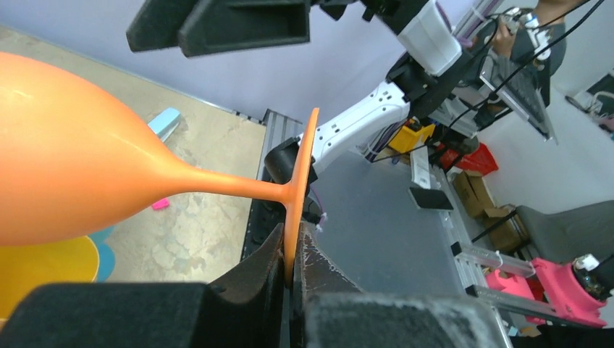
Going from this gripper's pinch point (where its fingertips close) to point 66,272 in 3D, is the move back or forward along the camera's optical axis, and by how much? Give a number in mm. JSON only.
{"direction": "forward", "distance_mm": 157}

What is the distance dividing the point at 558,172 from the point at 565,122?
423mm

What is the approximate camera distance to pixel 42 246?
289mm

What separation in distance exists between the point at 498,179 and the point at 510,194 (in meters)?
0.212

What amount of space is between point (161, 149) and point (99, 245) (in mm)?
403

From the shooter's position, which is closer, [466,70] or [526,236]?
[466,70]

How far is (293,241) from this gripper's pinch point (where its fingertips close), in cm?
3.7

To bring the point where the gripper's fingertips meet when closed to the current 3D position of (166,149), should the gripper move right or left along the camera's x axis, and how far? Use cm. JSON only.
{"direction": "left", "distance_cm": 5.2}

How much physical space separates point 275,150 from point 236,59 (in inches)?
12.43

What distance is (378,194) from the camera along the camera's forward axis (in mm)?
784

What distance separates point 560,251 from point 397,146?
168.8 centimetres

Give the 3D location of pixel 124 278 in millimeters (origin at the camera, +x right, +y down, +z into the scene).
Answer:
(-256, 139, 421)

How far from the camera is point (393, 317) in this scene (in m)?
0.032

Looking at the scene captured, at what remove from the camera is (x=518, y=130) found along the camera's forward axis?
2.721 m

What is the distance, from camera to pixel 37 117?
0.102 meters

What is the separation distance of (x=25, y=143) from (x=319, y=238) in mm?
538

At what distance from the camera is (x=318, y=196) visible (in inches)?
26.88

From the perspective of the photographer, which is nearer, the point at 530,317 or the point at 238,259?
the point at 238,259

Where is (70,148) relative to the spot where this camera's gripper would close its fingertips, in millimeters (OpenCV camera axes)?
(-74, -35, -43)

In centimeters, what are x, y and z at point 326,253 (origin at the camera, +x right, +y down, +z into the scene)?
(2.8, 14.5, 59.2)

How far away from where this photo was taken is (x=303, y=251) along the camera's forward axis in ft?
0.348

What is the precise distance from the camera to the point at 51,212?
0.107 metres

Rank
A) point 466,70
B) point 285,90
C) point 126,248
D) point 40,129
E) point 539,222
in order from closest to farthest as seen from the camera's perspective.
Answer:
point 40,129
point 126,248
point 466,70
point 285,90
point 539,222

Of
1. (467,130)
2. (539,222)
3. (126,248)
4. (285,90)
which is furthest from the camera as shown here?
(539,222)

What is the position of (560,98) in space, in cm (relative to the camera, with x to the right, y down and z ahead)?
(201.2, -63.2, 248.9)

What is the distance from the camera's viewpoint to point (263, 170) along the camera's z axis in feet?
2.196

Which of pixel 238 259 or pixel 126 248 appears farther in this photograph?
pixel 238 259
